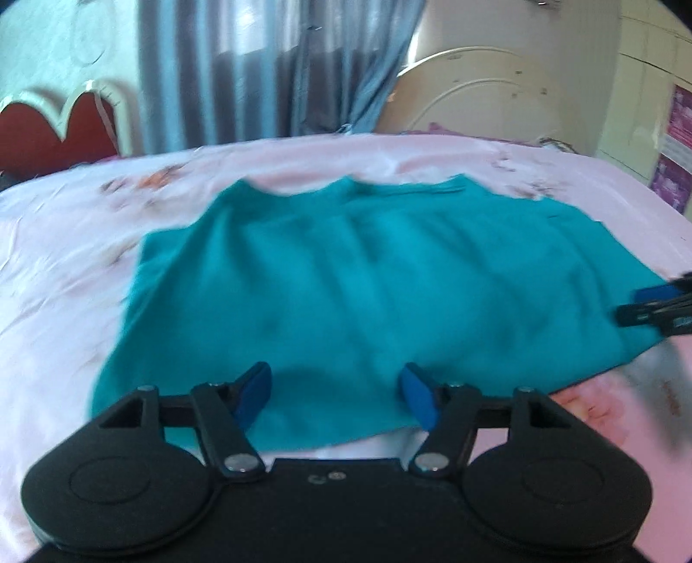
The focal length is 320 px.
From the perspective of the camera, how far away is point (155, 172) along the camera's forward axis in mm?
355

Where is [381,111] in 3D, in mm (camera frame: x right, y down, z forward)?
(219, -912, 1426)

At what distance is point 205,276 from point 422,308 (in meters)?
0.149

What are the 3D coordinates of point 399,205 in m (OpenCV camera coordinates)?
(0.064, -0.092, 0.326)

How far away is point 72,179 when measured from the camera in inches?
14.35

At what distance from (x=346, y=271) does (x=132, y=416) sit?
17.6 cm

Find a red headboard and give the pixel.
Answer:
[39,130]

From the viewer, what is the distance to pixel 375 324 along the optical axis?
0.626 ft

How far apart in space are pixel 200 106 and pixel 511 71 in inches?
69.55

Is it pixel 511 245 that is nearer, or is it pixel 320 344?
pixel 320 344

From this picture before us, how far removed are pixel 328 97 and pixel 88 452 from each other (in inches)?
64.33

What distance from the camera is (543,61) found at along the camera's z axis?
1.351 m

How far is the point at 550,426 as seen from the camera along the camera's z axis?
0.072 metres

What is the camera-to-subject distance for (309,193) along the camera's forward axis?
0.331 metres

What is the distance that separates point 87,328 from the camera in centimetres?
17.6

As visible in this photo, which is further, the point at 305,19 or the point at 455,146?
the point at 305,19

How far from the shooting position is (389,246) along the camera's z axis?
243 mm
